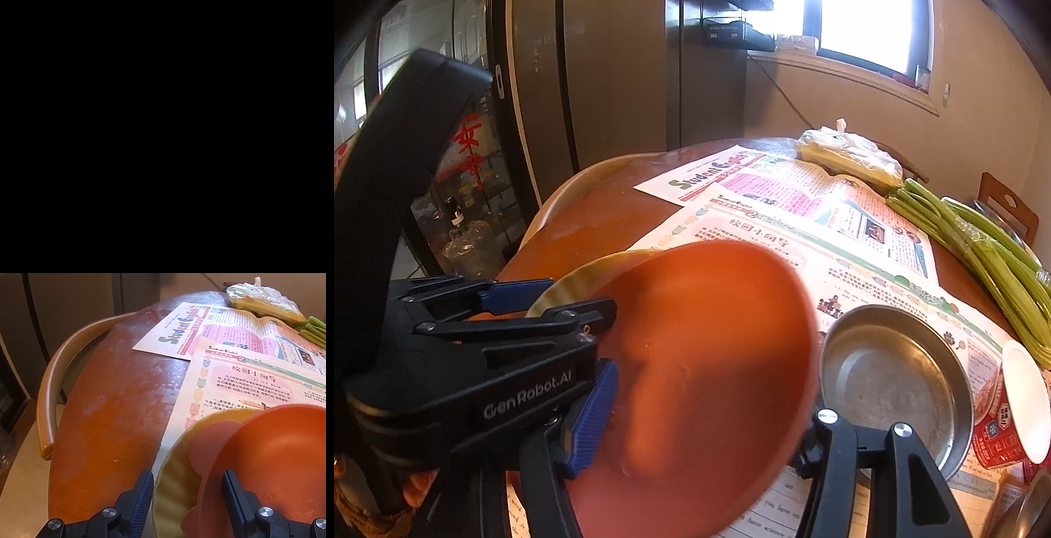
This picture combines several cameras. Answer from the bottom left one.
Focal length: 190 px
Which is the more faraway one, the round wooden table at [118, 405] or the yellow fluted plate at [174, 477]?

round wooden table

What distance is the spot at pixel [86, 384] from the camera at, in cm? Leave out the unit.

21.8

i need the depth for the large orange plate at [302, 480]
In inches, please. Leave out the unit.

4.0

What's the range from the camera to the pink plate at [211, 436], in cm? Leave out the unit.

12.6

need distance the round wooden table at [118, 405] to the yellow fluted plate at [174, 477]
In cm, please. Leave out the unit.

10.6

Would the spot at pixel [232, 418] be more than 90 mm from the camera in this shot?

Yes

